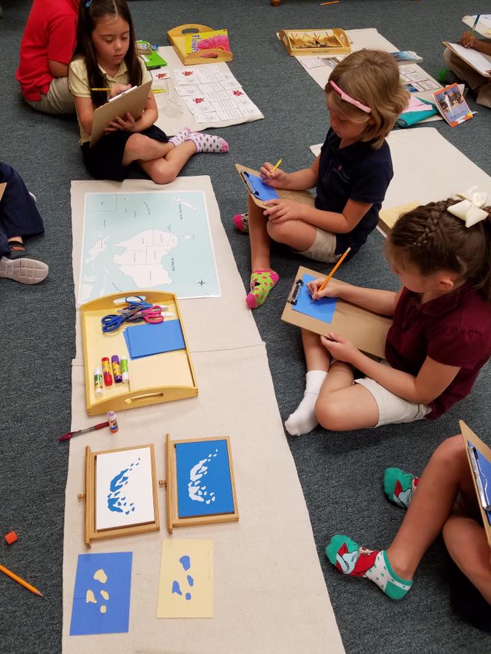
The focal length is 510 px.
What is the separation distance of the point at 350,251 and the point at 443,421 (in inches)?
21.3

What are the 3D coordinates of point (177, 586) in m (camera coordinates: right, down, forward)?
(-0.12, 0.46, 0.91)

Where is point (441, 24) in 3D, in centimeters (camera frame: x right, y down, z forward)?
(107, -165, 278)

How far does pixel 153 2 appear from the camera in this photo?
8.87 ft

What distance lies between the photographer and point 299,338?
4.33 feet

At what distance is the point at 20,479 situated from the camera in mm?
1032

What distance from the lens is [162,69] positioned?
7.22 feet

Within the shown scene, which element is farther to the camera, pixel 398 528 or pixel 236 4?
pixel 236 4

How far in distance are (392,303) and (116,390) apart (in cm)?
68

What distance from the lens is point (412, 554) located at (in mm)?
925

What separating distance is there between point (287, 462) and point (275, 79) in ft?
5.96

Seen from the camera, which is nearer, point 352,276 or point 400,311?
point 400,311

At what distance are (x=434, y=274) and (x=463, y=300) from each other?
84 mm

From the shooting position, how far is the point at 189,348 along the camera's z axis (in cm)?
125

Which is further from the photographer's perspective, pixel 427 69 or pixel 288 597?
pixel 427 69

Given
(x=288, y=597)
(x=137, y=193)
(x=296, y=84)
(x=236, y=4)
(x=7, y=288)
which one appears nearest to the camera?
(x=288, y=597)

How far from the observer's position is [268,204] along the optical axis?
53.7 inches

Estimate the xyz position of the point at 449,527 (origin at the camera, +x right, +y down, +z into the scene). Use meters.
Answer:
(0.36, 0.35, 0.90)

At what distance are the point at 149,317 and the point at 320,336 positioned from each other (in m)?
0.42

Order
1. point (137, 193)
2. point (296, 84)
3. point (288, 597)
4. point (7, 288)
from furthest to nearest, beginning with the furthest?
1. point (296, 84)
2. point (137, 193)
3. point (7, 288)
4. point (288, 597)

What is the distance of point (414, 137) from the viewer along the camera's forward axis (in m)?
2.02

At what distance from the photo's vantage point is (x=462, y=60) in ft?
7.41

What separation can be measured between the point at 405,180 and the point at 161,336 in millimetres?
1117
